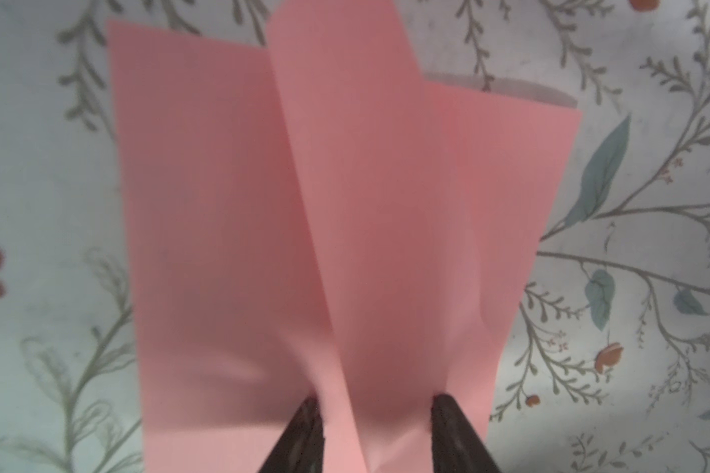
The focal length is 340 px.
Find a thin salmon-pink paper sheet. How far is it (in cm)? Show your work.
Pixel: (319, 209)
Opposite edges: (128, 257), (543, 222)
Apparent size = sqrt((543 - 128)^2 + (257 - 222)^2) = 416 px
True size ≈ 9.9 cm
Depth = focal length * true size / apparent size = 340 * 9.9 / 416 = 8.1 cm
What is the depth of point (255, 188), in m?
0.07
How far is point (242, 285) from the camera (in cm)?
7.7
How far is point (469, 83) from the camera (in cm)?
7.4
